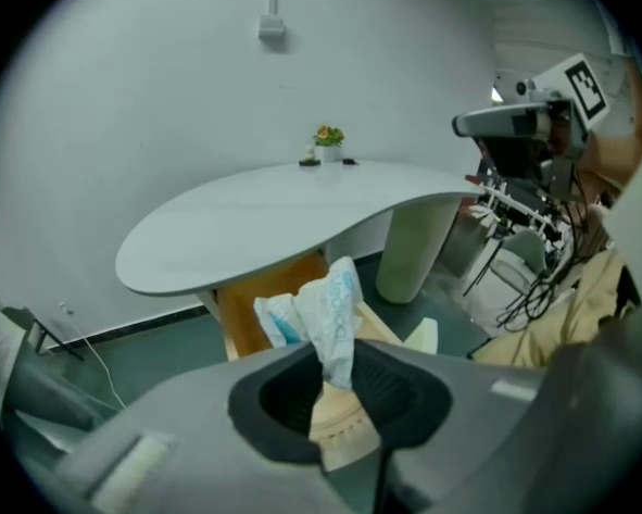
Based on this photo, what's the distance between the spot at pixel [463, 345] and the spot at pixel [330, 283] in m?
1.28 m.
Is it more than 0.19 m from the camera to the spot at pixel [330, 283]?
No.
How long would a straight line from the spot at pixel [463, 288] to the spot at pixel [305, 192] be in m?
1.89 m.
